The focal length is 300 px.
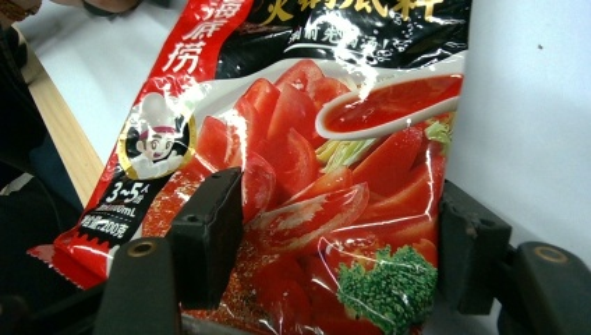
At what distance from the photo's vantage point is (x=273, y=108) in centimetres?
11.6

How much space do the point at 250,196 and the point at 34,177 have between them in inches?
15.09

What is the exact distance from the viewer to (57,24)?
326 millimetres

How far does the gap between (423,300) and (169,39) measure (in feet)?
0.595

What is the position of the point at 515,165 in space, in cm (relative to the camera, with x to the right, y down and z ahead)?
(7.5, -0.1, 10.2)

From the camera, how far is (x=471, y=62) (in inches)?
4.89

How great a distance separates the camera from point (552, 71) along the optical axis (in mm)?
111

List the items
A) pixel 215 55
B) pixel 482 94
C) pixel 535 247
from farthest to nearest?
1. pixel 215 55
2. pixel 482 94
3. pixel 535 247

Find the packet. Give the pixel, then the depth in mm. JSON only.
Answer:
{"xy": [321, 189], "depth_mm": 92}

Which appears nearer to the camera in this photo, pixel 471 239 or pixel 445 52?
pixel 471 239

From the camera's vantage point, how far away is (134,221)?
0.410 feet

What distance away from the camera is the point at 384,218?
0.271 feet

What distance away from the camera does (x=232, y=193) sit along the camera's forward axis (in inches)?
3.40

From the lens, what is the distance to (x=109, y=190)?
0.483 feet

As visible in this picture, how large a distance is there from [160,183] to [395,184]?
0.099 metres

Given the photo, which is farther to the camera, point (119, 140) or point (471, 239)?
point (119, 140)

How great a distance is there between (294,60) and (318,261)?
8.1cm

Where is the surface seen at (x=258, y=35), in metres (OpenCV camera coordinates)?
(-0.018, -0.064, 0.147)
